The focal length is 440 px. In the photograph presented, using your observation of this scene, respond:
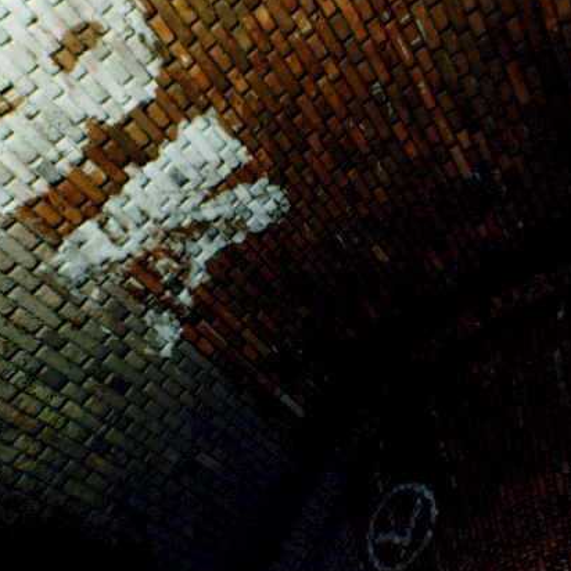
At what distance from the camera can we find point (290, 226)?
3.59 meters

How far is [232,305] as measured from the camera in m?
3.46

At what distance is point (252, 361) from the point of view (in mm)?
3539

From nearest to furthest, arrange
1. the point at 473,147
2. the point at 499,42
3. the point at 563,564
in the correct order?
the point at 499,42 < the point at 473,147 < the point at 563,564

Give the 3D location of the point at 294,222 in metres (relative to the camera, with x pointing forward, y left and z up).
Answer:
(3.60, -0.09, 0.47)

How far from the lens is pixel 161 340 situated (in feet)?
10.4

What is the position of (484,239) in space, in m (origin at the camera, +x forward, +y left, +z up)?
(3.77, -1.76, 0.39)

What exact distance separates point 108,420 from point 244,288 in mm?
1301

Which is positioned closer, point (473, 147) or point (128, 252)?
point (128, 252)

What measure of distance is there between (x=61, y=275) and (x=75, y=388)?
70 centimetres

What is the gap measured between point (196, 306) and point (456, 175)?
7.43ft

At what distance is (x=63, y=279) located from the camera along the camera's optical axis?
114 inches

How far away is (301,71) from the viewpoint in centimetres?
325

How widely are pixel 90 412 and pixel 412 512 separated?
11.2 feet

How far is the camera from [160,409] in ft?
10.3

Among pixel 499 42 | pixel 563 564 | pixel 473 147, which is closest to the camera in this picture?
pixel 499 42

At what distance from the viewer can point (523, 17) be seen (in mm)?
2777

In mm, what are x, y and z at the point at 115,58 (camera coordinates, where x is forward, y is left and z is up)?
(3036, 985, 1326)

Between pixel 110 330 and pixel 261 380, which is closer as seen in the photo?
pixel 110 330

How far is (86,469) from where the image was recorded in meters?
2.88

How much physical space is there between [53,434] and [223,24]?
108 inches

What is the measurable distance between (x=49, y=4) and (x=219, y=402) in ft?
8.53

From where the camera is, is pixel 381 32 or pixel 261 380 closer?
pixel 381 32
